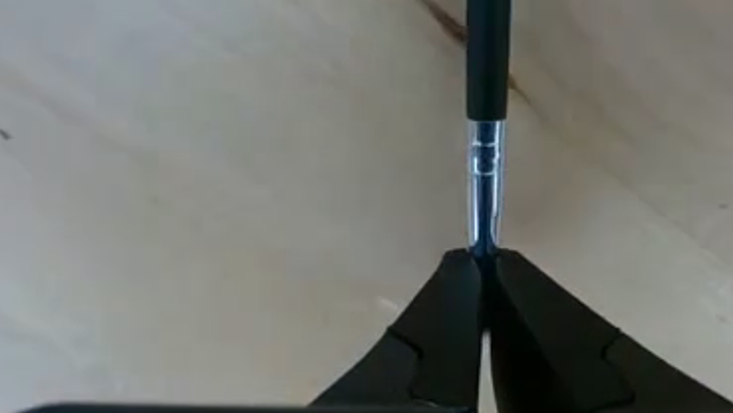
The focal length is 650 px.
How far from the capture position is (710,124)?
10.1 cm

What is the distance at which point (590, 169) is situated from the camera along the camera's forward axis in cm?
10.7

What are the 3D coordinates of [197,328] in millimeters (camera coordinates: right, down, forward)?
(-33, 24, 131)

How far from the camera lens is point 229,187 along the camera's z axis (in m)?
0.116

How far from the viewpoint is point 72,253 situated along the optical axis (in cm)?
12.6

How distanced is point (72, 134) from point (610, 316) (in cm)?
10.2

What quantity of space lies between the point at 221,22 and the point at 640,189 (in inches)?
2.96

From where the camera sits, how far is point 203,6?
103mm

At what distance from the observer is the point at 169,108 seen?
111mm

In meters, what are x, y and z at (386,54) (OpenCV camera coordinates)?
(0.003, -0.025, 0.103)

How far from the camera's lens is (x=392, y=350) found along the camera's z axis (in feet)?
0.231

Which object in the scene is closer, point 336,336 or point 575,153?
point 575,153

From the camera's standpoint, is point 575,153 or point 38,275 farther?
point 38,275

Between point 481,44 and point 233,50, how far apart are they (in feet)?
0.132

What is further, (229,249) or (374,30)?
(229,249)

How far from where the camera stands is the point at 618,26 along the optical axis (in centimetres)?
9.6

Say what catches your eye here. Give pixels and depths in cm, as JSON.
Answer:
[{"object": "thin dark brush", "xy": [487, 40], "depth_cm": 9.7}]

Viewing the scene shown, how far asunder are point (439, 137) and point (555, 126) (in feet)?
0.063
